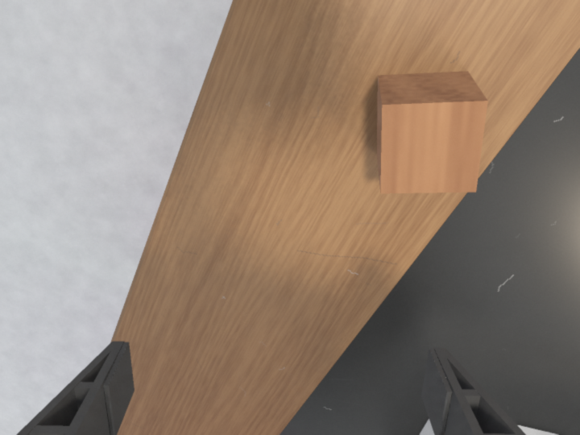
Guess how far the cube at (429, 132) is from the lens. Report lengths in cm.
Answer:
17.7 centimetres
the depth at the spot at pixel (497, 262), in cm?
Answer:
24.4 centimetres
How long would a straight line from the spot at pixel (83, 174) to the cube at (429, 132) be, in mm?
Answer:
1152 millimetres
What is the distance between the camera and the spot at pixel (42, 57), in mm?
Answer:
1054 millimetres
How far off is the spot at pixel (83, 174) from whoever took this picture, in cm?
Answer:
119.5 centimetres
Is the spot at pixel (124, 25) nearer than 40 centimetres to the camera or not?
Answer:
nope
